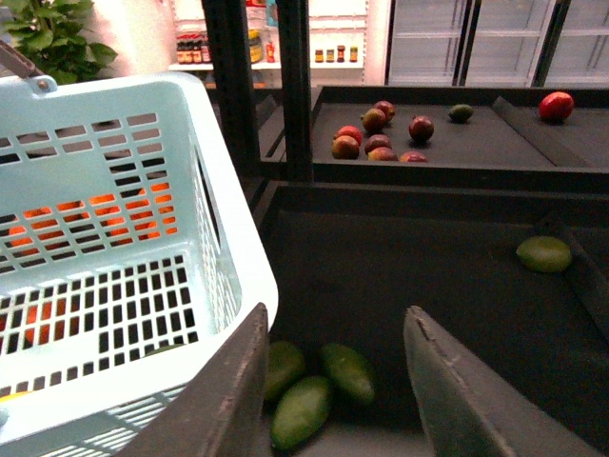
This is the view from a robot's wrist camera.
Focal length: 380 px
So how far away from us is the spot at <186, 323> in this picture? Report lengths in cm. 38cm.
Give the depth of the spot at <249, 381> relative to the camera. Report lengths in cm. Estimated at 8cm.
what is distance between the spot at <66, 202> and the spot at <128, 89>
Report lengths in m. That's roughly 0.13m.
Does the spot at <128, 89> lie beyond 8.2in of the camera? Yes
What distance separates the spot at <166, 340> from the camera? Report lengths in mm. Approximately 368mm.
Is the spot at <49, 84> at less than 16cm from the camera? No
